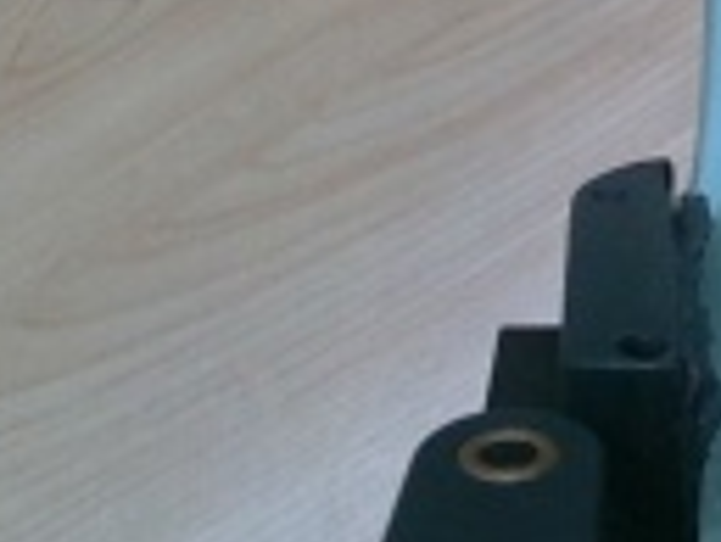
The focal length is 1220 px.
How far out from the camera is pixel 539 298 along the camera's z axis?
9.31 inches

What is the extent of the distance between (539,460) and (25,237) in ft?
0.676

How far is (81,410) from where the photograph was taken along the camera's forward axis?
0.816 feet

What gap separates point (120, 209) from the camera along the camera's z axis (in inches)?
10.26

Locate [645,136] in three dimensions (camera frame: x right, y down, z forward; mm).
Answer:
(58, -27, 243)

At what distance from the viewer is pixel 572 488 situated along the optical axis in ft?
0.227

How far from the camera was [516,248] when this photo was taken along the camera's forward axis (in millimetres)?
241

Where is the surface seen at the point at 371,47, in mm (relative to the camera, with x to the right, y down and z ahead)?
(3, -48, 262)

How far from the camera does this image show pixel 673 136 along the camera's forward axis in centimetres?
24.1

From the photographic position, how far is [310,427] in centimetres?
23.9

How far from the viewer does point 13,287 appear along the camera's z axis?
0.260 metres

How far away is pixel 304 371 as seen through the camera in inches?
9.54

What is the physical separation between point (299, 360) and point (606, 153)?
0.073 meters

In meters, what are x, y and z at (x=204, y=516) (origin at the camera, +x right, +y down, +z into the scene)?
(-0.027, 0.045, 0.237)

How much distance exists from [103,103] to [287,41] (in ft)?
0.131
